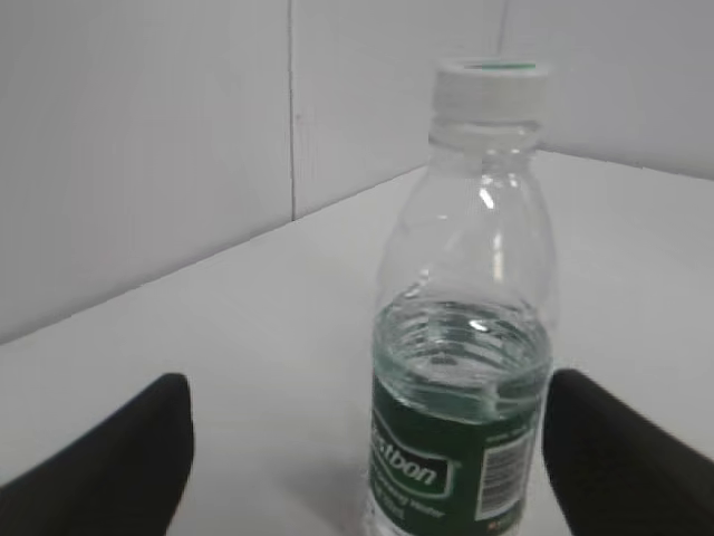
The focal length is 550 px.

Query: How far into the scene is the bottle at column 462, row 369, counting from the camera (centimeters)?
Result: 16.5 cm.
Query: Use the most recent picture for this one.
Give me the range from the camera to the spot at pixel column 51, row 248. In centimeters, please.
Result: 34.8 cm.
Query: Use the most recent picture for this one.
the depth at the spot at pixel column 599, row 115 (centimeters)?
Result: 71.5 cm.
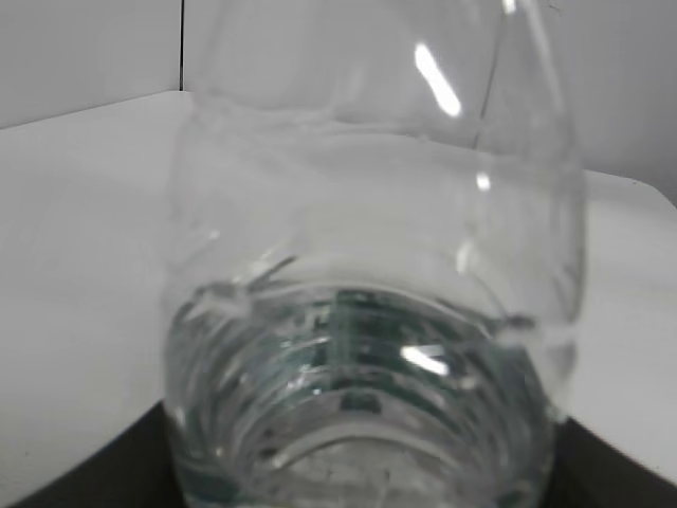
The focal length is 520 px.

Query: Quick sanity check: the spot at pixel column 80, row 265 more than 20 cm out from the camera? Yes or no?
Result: Yes.
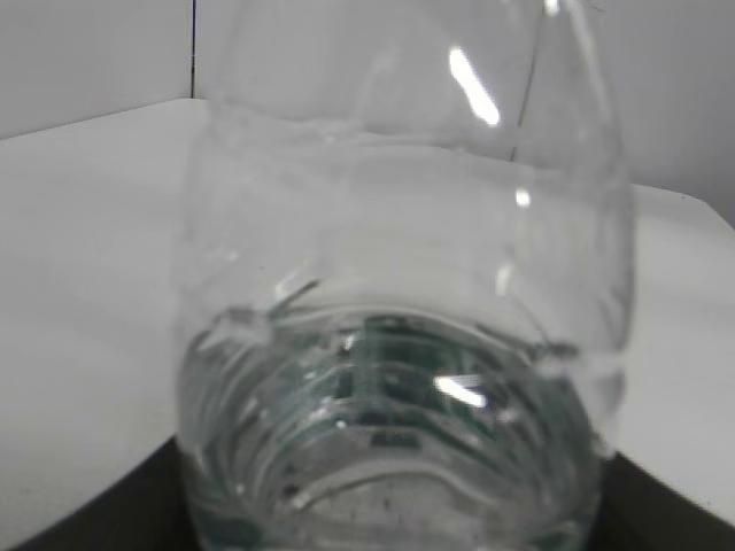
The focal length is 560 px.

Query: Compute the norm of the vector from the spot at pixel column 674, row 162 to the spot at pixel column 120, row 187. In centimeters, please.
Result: 51.8 cm.
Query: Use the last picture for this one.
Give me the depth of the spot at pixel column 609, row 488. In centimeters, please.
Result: 7.9 cm.
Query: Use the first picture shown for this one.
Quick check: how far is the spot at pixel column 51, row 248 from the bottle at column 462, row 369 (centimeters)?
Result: 29.1 cm.
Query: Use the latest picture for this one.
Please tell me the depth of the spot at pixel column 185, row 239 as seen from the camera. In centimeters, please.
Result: 34.5 cm.
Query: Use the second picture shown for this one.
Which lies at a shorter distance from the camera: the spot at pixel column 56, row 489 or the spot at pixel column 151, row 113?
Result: The spot at pixel column 56, row 489.
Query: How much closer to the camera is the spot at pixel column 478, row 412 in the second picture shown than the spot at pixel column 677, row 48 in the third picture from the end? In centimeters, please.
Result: 52.5 cm.
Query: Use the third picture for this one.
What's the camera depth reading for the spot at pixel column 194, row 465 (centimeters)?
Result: 8.7 cm.
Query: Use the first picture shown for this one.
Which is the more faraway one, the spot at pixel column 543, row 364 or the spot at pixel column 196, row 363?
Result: The spot at pixel column 196, row 363.
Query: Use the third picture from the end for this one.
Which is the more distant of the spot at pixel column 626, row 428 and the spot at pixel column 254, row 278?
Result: The spot at pixel column 254, row 278.
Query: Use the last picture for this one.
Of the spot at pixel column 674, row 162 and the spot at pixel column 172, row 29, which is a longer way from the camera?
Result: The spot at pixel column 172, row 29.
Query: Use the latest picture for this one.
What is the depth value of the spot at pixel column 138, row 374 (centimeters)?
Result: 22.2 cm.
